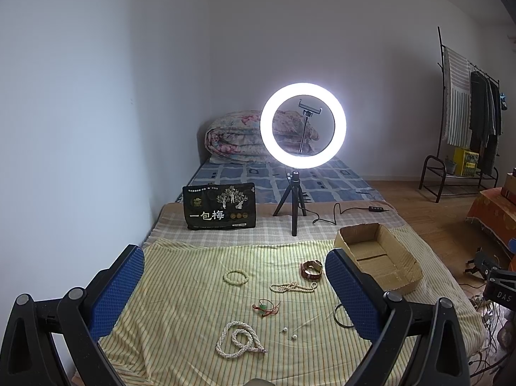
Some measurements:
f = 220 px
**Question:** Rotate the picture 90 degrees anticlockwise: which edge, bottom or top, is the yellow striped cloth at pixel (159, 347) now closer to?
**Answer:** bottom

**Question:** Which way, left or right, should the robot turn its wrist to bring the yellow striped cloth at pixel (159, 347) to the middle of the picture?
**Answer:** left

